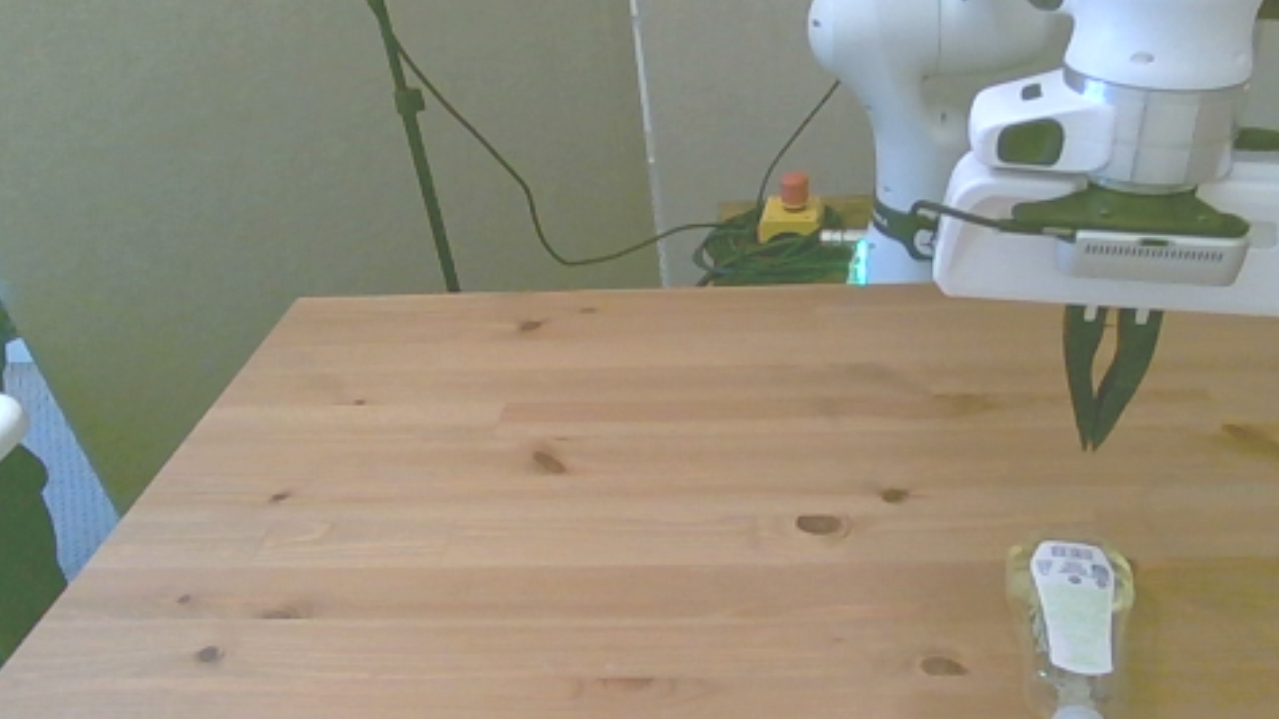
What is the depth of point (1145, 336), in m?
0.584
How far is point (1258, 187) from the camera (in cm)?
52.8
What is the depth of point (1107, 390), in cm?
60.4
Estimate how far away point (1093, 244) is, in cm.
55.5
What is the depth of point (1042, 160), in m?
0.521
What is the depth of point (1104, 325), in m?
0.585
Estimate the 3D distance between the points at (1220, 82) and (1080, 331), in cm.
15.3
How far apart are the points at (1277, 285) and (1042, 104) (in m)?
0.155
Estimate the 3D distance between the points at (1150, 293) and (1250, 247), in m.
0.053
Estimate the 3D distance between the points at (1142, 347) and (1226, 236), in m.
0.075
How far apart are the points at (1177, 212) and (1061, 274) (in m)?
0.064
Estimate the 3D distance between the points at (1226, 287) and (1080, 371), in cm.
8.8
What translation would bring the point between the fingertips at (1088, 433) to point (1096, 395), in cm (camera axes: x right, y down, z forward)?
-0.3, -2.3, -2.6
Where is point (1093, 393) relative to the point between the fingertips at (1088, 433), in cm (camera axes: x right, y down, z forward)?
-0.5, -2.5, -2.7
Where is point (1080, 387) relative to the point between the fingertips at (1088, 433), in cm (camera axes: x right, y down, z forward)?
-1.3, -2.8, -2.7
